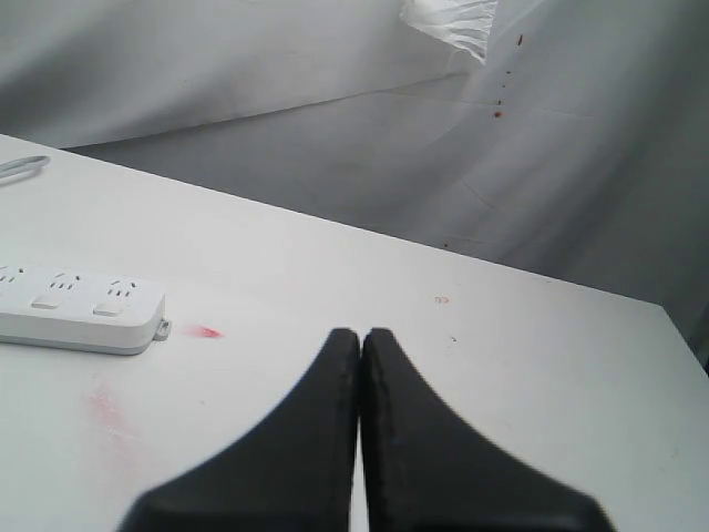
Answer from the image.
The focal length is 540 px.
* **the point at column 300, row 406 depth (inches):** 3.2
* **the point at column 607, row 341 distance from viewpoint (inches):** 23.5
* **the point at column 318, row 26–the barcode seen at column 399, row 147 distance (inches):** Not found
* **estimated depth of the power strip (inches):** 15.7
